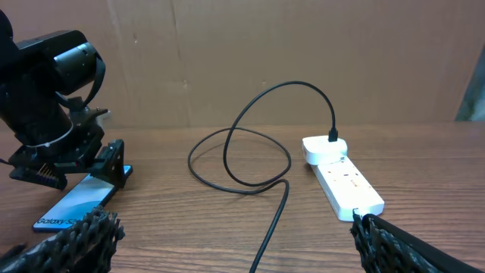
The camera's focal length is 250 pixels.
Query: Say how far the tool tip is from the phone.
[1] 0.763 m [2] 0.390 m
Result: 2
